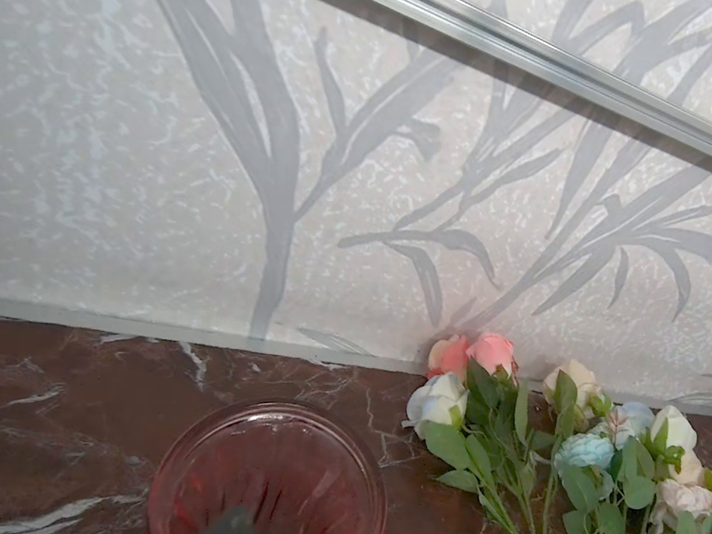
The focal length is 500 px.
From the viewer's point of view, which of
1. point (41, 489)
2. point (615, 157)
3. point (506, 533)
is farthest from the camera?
point (615, 157)

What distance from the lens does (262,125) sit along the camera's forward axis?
509mm

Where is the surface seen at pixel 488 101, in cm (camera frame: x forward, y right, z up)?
(49.7, 13.8, 16.0)

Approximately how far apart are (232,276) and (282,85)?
0.210m

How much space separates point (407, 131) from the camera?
51.4cm

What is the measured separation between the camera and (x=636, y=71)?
47.7 cm

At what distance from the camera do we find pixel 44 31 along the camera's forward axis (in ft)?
1.528

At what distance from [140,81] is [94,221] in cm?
14.4

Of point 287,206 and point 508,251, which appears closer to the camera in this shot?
point 287,206

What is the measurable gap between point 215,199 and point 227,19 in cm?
16.4

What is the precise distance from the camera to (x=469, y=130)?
51.3cm

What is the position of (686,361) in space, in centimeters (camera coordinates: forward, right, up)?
(73.1, 54.3, -14.9)

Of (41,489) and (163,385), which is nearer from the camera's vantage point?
(41,489)

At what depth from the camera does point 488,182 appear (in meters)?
0.548

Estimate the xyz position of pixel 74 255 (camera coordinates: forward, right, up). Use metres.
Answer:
(0.580, -0.264, 0.013)

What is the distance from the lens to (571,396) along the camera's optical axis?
0.585m

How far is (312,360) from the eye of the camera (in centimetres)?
61.6

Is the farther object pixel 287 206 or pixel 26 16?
pixel 287 206

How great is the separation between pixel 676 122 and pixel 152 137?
0.522m

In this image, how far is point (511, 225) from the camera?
0.579 meters

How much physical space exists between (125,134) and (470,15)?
1.063 ft

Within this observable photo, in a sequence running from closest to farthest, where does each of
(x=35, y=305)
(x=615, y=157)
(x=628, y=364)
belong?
(x=615, y=157) < (x=35, y=305) < (x=628, y=364)

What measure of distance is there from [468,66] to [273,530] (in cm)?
39.6
